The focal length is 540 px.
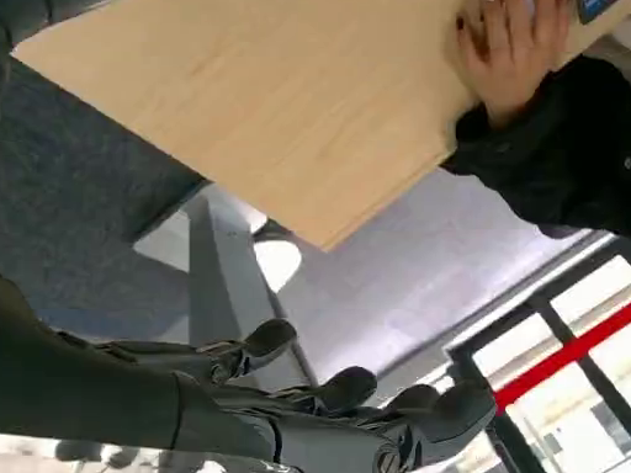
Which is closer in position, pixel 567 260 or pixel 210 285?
pixel 210 285

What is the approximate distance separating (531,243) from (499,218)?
1.607 feet

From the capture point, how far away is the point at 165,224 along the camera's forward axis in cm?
154.1

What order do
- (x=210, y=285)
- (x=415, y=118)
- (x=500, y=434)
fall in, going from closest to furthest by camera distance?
(x=415, y=118), (x=210, y=285), (x=500, y=434)

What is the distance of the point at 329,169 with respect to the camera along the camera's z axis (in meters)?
0.544

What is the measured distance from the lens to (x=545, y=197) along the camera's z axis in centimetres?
64.1

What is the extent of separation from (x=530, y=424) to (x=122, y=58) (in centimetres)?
324.1

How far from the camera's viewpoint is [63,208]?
140.4cm

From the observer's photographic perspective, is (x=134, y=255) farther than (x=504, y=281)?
No

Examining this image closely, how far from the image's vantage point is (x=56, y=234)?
145.5cm

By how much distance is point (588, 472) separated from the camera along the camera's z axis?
2770 millimetres

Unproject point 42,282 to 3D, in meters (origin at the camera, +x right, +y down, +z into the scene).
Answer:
(-0.782, 0.135, 1.571)

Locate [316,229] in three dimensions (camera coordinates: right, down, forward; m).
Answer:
(0.002, -0.007, 0.609)

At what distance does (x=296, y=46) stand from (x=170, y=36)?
97 mm

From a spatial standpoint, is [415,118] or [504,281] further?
[504,281]

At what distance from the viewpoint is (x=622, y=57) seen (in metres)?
0.677

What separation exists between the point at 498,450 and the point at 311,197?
9.590 ft

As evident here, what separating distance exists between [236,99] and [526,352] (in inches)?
127.96

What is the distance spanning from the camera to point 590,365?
292.9 centimetres

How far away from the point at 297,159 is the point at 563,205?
0.359 m

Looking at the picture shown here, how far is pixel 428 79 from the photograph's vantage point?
512mm

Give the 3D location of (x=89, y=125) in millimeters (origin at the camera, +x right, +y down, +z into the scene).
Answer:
(-511, -252, 1252)

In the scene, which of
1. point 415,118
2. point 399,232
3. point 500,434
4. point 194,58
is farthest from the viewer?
point 500,434
